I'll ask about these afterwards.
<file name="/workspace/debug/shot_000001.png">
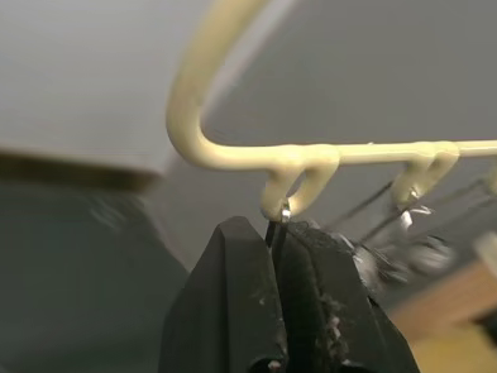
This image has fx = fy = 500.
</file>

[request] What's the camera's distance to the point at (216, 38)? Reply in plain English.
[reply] The camera is 7.3cm from the point at (216, 38).
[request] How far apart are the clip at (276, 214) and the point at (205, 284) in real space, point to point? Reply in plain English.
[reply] approx 2.5cm
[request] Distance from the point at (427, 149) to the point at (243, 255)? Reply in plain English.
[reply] Approximately 5.8cm.
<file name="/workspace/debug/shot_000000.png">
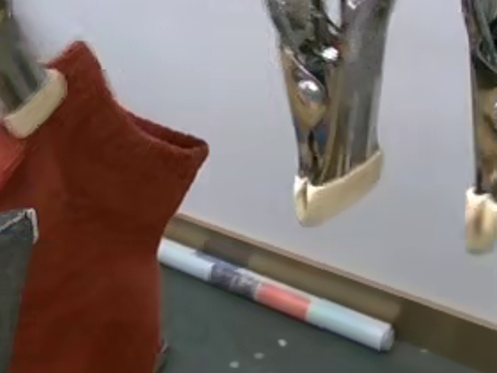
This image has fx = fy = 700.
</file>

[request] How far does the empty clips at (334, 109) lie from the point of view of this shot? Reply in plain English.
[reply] Looks like 16.1cm.
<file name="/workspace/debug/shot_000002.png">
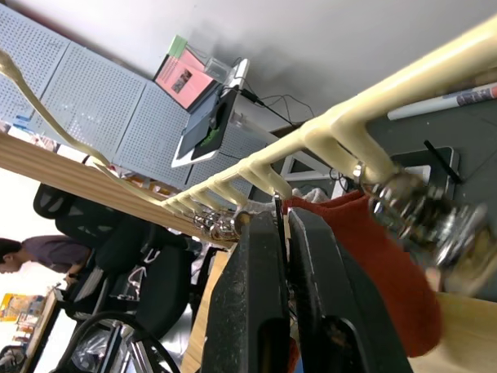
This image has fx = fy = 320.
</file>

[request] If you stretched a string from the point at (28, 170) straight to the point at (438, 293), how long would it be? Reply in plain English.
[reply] Around 53.0cm.
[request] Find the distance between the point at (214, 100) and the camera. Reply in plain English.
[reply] I'd estimate 122.7cm.
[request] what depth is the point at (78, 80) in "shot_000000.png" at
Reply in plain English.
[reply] The depth is 22.7cm.
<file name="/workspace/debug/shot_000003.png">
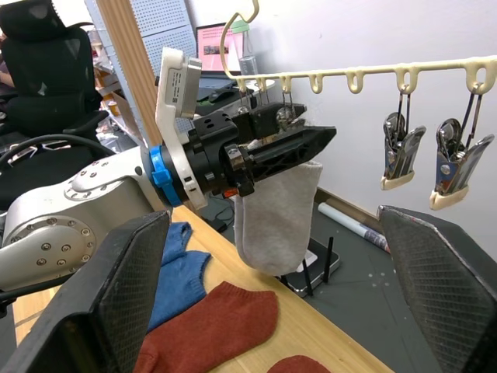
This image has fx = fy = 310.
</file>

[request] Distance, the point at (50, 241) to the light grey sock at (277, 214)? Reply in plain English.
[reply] My estimate is 21.2cm.
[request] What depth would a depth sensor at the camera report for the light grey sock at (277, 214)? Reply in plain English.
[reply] Approximately 33.5cm.
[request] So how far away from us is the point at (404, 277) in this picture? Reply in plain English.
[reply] 8.9cm or so.
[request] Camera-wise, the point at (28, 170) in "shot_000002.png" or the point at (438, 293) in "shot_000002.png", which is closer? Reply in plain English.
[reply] I'd say the point at (438, 293) in "shot_000002.png".
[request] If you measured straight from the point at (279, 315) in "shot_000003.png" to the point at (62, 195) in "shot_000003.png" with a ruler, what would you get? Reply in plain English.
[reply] About 25.7cm, straight-line.
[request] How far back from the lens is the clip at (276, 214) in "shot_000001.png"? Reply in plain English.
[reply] Maybe 9.4cm.
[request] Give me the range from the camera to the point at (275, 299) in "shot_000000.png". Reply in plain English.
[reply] Depth: 126.0cm.
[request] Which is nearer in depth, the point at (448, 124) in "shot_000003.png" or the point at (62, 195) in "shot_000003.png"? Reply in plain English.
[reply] The nearer one is the point at (448, 124) in "shot_000003.png".
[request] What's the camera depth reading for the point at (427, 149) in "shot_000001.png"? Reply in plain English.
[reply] 11.3cm or so.
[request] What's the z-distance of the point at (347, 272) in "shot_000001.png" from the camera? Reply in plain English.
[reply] That's 7.7cm.
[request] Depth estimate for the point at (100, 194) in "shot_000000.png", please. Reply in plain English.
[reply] The camera is 25.2cm from the point at (100, 194) in "shot_000000.png".
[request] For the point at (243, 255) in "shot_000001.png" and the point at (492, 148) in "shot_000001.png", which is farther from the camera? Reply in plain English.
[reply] The point at (492, 148) in "shot_000001.png", I'd say.
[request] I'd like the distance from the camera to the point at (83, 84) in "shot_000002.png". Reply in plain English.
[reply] It's about 156.2cm away.
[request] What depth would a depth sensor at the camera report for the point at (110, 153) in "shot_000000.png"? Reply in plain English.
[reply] Around 24.6cm.
